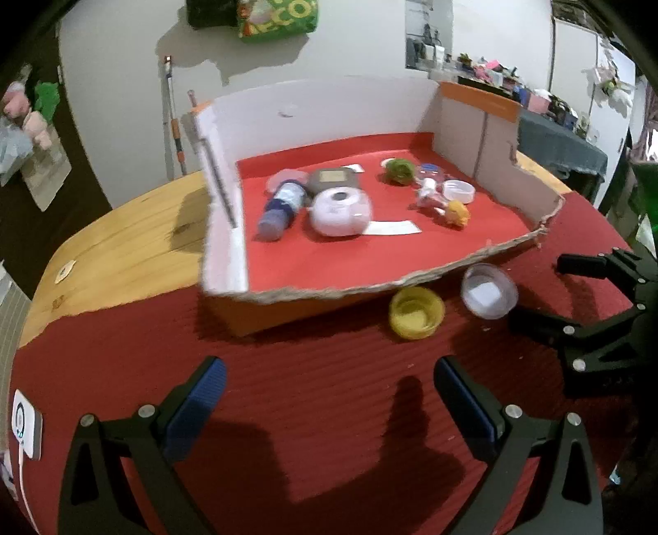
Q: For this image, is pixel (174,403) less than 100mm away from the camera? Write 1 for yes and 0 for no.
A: 1
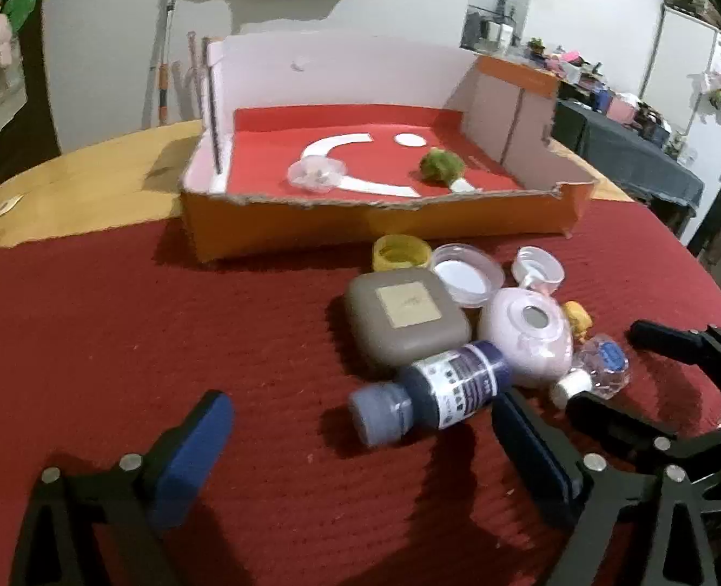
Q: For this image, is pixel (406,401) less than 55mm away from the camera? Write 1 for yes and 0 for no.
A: 0
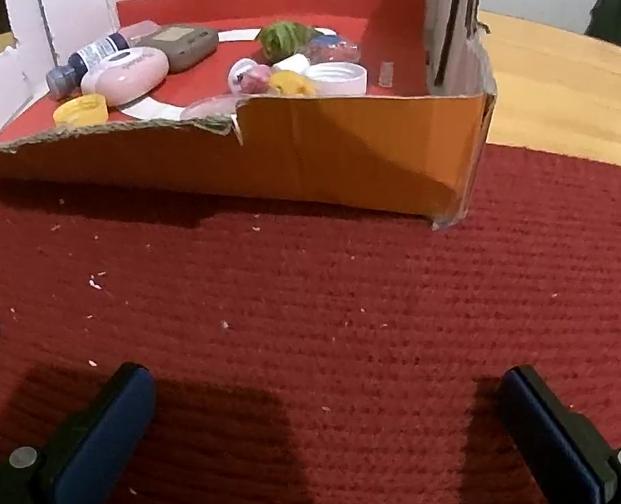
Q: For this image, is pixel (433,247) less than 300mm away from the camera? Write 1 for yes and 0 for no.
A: 1
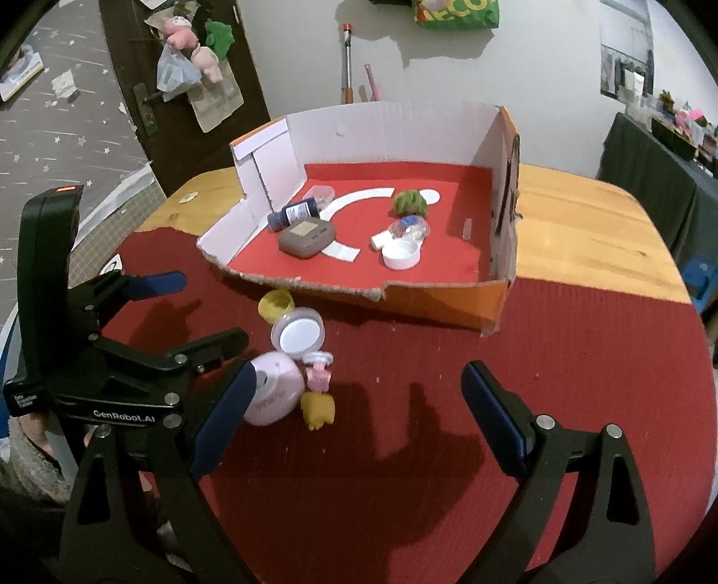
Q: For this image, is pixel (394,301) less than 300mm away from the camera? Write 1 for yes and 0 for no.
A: 1
